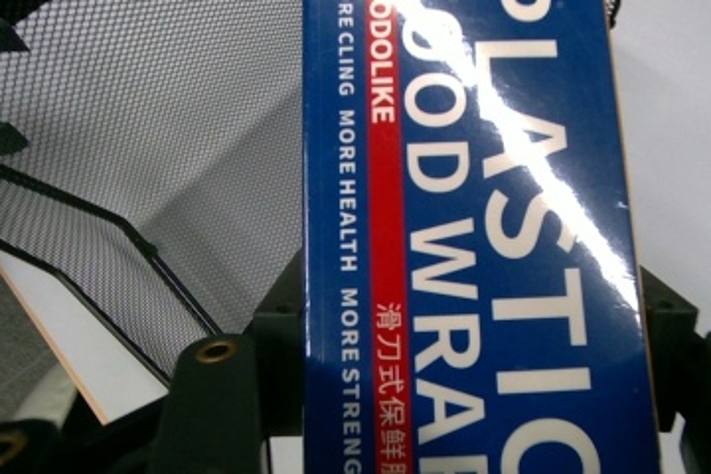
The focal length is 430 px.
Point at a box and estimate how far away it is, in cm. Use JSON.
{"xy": [465, 245], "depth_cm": 7.2}
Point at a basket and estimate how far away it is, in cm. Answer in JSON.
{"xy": [127, 149], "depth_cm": 33.1}
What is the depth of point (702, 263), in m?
0.261
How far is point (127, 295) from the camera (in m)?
0.222
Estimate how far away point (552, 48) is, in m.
0.077
